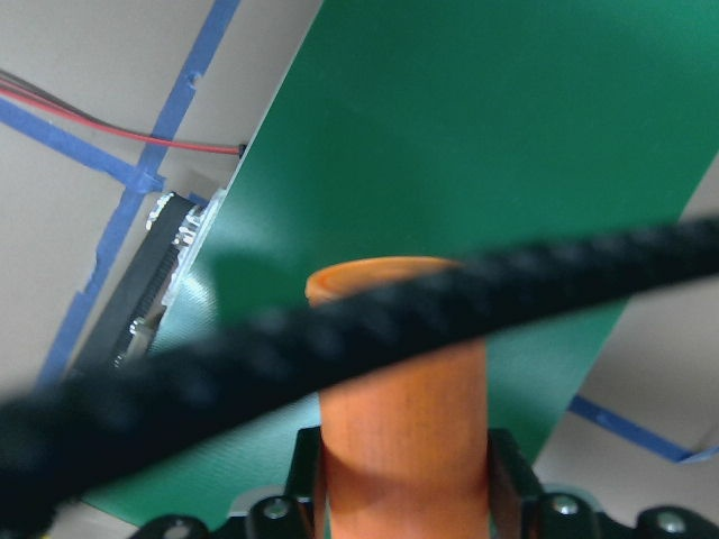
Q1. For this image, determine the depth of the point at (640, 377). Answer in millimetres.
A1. 276 mm

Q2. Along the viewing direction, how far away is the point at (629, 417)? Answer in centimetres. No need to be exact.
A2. 28 cm

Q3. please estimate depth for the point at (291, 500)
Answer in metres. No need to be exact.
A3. 0.12 m

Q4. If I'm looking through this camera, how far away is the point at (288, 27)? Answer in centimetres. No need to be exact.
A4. 24 cm

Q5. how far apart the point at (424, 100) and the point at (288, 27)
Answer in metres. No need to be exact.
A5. 0.10 m

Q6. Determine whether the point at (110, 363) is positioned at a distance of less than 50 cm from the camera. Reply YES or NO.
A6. YES

